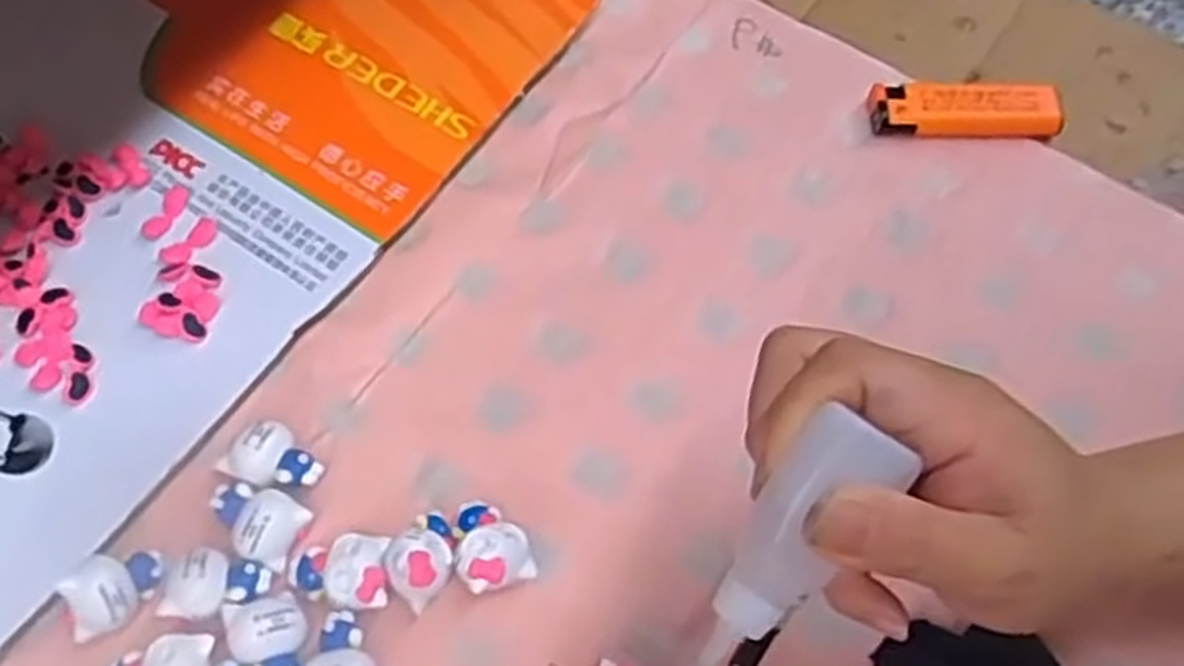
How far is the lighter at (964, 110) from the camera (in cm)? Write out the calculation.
Endpoints: (866, 108), (1063, 113)
Real span ≈ 8.6 cm
Span in pixels = √((1063 - 866)² + (113 - 108)²) = 197 px
Focal length ≈ 1110 px
Distance from the camera = focal length × real span / span in pixels = 1110 × 8.6 / 197 = 48.5 cm
